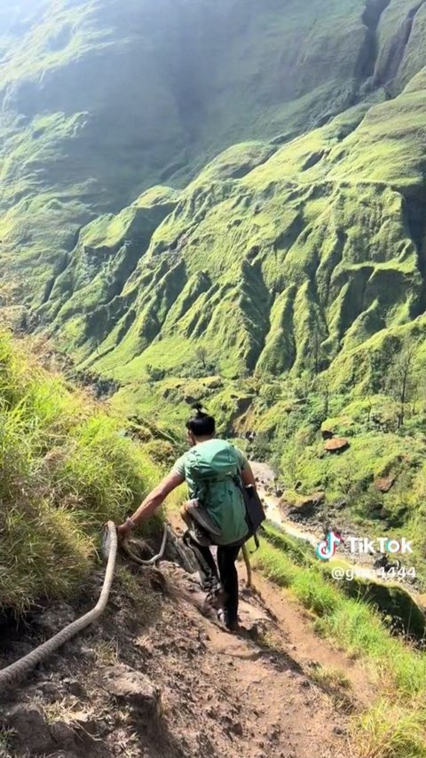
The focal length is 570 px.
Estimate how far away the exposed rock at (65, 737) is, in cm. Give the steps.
Endpoints: (62, 721), (62, 749)
Real span ≈ 15.3 cm
Apparent span = 749 − 721 = 28 px
Distance from the camera = focal length × real span ÷ apparent span = 570 × 15.3 ÷ 28 = 311.5 cm
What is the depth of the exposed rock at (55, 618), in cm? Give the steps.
Endpoints: (41, 630), (72, 607)
Real span ≈ 27.3 cm
Apparent span = √((72 − 41)² + (630 − 607)²) = 39 px
Distance from the camera = focal length × real span ÷ apparent span = 570 × 27.3 ÷ 39 = 399.0 cm
